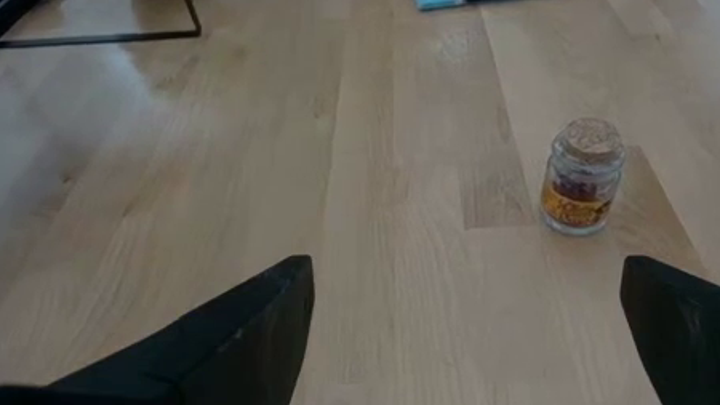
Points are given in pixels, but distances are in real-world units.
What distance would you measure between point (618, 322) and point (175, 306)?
0.748 ft

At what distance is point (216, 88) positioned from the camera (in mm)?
432

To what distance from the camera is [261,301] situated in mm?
86

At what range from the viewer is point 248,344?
0.081 meters

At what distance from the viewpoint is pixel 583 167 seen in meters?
0.256

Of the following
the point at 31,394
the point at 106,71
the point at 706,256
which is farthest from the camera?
the point at 106,71

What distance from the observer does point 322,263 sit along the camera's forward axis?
0.294 m

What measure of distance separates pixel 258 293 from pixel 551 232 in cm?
23.5

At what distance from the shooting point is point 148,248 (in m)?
0.318

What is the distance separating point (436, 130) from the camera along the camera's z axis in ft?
1.196

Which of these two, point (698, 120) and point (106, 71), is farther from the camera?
point (106, 71)

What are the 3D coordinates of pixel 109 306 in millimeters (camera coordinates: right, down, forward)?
(-131, 55, 291)

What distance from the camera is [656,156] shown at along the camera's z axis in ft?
1.058

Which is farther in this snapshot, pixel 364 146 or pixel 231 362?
pixel 364 146

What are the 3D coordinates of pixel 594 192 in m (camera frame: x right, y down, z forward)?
(0.125, -0.005, 0.263)

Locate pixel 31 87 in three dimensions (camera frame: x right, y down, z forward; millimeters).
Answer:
(-271, -96, 462)

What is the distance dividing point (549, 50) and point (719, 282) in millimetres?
246

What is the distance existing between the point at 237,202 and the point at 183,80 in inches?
6.43

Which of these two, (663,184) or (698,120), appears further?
(698,120)

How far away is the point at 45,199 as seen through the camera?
1.177ft

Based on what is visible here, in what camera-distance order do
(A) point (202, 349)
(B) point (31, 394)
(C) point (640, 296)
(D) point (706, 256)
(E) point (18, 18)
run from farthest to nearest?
(E) point (18, 18), (D) point (706, 256), (C) point (640, 296), (A) point (202, 349), (B) point (31, 394)

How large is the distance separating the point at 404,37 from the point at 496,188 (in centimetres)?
20.4

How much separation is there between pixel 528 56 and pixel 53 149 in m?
0.370
